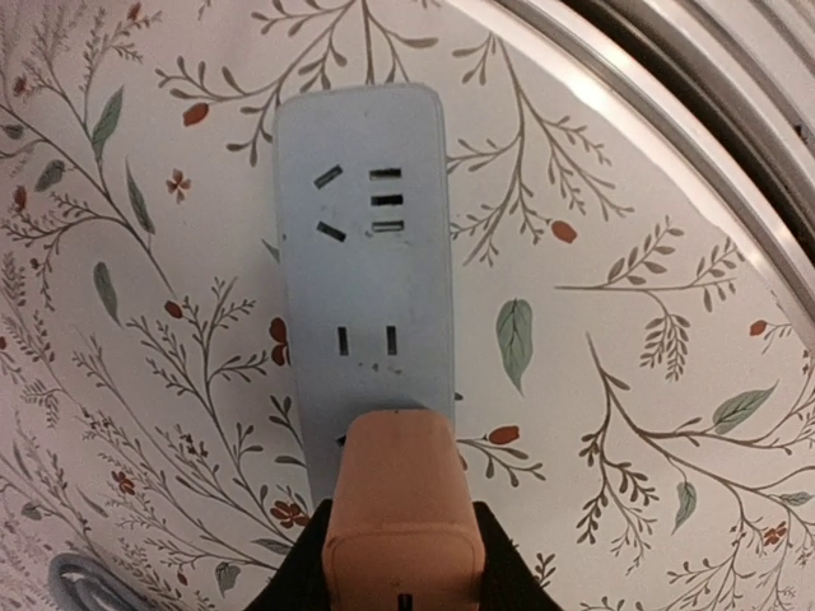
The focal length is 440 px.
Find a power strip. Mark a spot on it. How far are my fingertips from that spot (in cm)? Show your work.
Where the fingertips would meet: at (405, 523), depth ≈ 9.3 cm
Power strip: at (361, 175), depth ≈ 10.2 cm
Forward = object depth − fingertip depth = 10.2 − 9.3 = 0.9 cm
Right of the fingertips ≈ -1.1 cm
Down from the fingertips ≈ -8.3 cm
Distance = √(forward² + right² + down²) = √(0.9² + (-1.1)² + (-8.3)²) = 8.4 cm
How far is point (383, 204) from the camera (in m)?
0.103
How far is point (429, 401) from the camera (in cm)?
11.2
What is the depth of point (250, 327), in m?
0.142
